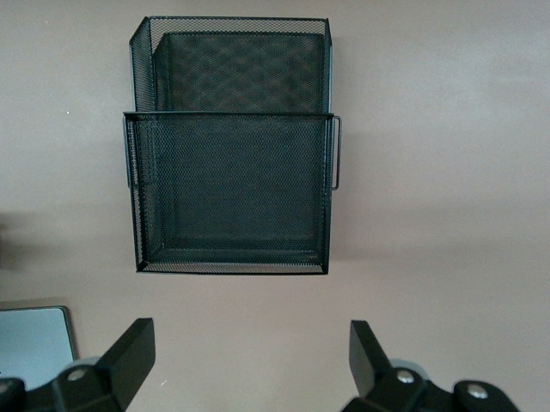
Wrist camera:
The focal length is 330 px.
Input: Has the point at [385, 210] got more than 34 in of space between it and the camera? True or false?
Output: false
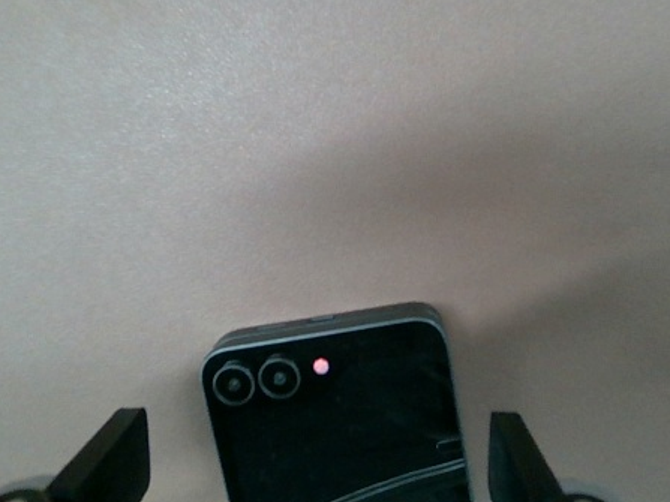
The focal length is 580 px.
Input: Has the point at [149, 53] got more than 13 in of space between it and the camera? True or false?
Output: false
